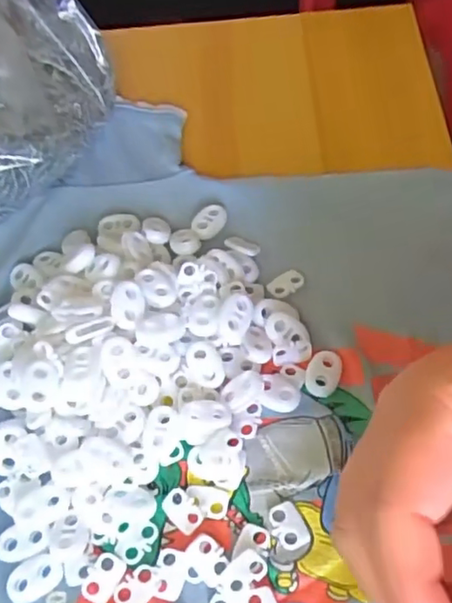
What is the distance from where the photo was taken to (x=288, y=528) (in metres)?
0.229

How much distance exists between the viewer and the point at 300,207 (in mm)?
325

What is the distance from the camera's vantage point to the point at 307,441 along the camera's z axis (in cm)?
24.9

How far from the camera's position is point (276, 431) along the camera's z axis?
25.4 cm

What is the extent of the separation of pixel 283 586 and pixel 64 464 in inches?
3.95

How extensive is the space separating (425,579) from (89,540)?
14.5cm

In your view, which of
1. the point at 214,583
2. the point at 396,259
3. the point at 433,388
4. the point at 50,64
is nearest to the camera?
the point at 433,388

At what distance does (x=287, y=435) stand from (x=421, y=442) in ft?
0.365

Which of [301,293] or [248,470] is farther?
[301,293]

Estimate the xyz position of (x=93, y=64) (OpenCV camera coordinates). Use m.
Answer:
(-0.077, -0.137, 0.367)

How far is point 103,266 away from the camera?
28.5cm

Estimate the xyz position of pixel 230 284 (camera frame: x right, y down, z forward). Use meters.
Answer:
(0.002, -0.007, 0.282)

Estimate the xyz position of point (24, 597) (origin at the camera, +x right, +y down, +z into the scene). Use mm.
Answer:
(-79, 115, 221)

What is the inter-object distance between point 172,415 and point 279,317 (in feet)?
0.217

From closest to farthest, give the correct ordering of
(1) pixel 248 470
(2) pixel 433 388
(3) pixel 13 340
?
1. (2) pixel 433 388
2. (1) pixel 248 470
3. (3) pixel 13 340

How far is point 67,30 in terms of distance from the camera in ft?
1.169

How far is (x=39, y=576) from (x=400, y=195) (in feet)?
0.833

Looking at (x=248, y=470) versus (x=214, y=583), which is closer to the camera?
(x=214, y=583)

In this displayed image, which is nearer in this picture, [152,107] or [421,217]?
[421,217]

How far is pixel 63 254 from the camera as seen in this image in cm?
31.3

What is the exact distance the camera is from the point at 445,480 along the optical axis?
142 mm

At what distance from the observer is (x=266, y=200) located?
32.7 centimetres

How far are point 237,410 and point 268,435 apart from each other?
17 millimetres
